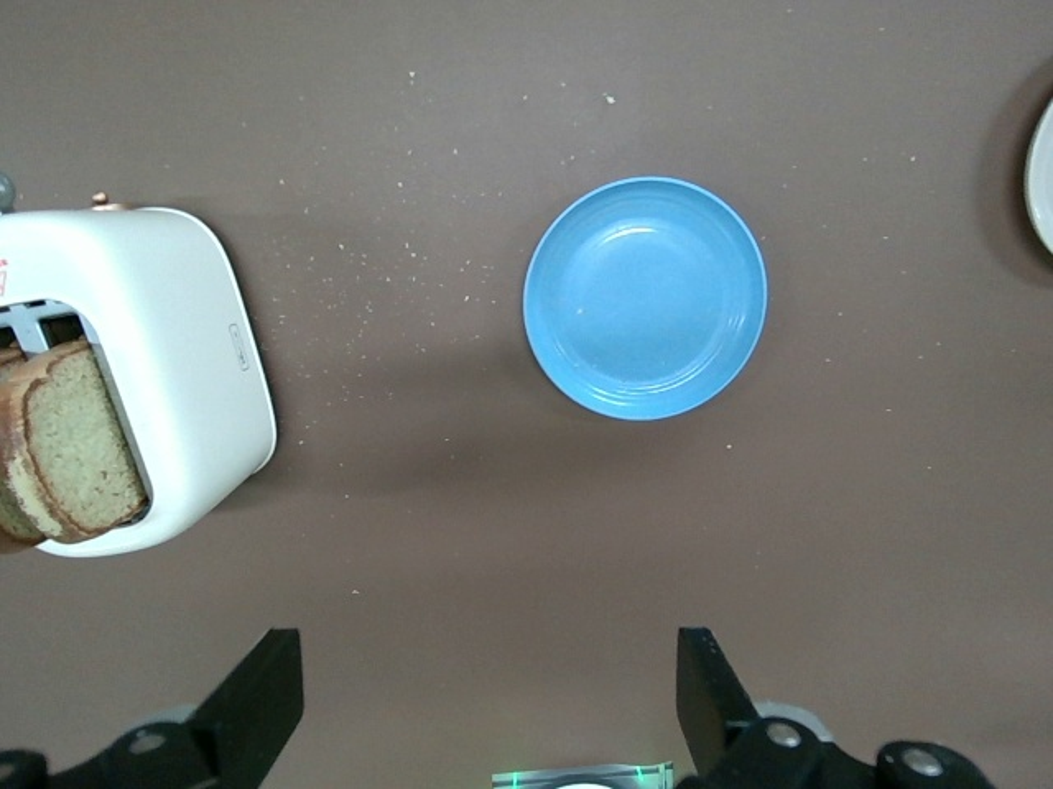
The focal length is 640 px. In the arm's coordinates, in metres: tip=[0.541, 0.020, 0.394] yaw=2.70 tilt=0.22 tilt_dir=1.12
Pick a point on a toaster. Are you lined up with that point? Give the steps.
Toaster: at (158, 380)
Going straight down, the gripper lands at: (519, 333)
Offset right in the picture ~ -0.224 m
Offset up in the picture ~ 0.007 m, ignoring height (the point only appears below the landing spot because of the viewpoint)
Picture right, in the arm's axes = (cos(yaw), sin(yaw)) = (cos(2.70), sin(2.70)) = (-0.904, 0.427)
Picture up, in the arm's axes = (-sin(yaw), cos(yaw)) = (-0.427, -0.904)
Move = offset right * picture right + offset up * picture up = -0.224 * (-0.904, 0.427) + 0.007 * (-0.427, -0.904) = (0.200, -0.102) m
Goal = tip + move = (0.541, 0.020) + (0.200, -0.102) = (0.741, -0.082) m
Distance to move = sqrt(0.200**2 + (-0.102)**2) = 0.225 m
Lined up (within 0.02 m)? 0.225 >= 0.02, so no
